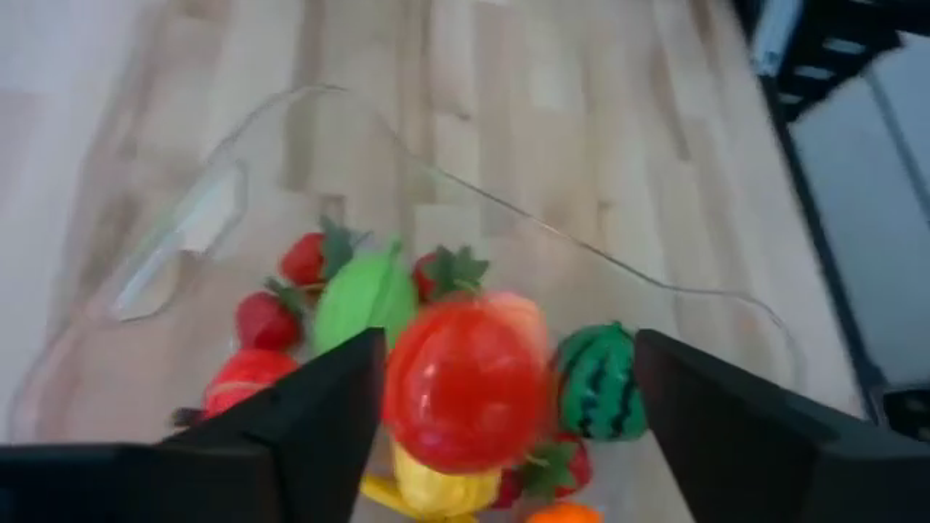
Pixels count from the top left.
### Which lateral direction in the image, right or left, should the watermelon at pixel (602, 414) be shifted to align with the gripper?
left

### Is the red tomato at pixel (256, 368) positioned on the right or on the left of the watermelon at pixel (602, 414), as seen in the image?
left

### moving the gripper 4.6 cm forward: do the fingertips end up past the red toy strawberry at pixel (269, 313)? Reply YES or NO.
NO

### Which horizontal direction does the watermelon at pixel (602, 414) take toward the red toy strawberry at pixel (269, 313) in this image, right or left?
left

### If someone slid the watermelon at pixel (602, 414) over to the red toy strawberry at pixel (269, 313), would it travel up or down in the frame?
up

